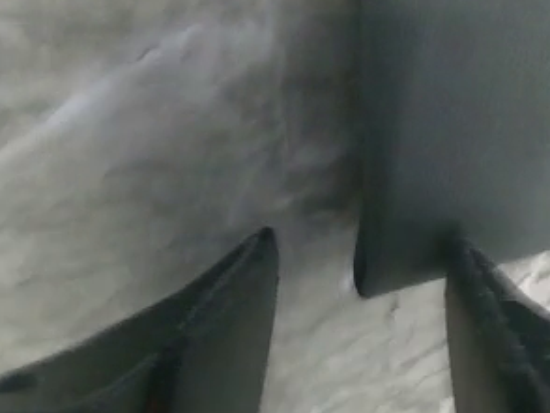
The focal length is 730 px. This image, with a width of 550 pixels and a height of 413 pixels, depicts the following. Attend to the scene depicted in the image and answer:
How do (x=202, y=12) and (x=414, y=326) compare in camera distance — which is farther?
(x=414, y=326)

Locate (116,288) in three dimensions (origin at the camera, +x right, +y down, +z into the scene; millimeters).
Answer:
(-30, 16, 148)

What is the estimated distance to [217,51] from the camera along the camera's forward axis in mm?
130

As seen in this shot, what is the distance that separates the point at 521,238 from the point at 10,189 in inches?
4.54

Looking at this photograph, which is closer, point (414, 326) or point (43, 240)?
point (43, 240)

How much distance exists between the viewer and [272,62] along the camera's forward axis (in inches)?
5.30

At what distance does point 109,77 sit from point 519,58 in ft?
0.27

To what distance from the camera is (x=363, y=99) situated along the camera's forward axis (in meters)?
0.14

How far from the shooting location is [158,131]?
13.4 centimetres

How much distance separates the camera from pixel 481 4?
5.50 inches

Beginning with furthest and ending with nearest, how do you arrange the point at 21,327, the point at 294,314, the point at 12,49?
the point at 294,314, the point at 21,327, the point at 12,49

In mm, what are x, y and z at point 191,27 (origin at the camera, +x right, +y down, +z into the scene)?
(-14, -31, 126)

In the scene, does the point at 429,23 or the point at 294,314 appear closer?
the point at 429,23

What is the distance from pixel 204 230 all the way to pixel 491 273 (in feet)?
0.19

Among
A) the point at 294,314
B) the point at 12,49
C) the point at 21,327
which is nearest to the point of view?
the point at 12,49

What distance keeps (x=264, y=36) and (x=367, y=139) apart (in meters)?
0.03

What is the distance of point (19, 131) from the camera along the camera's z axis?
0.13m

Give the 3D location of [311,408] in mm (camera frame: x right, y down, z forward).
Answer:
(9, 50, 184)

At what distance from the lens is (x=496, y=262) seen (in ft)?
0.58

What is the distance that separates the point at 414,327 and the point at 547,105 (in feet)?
0.21

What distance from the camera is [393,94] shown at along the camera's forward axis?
14.3 cm

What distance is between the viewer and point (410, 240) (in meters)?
0.16
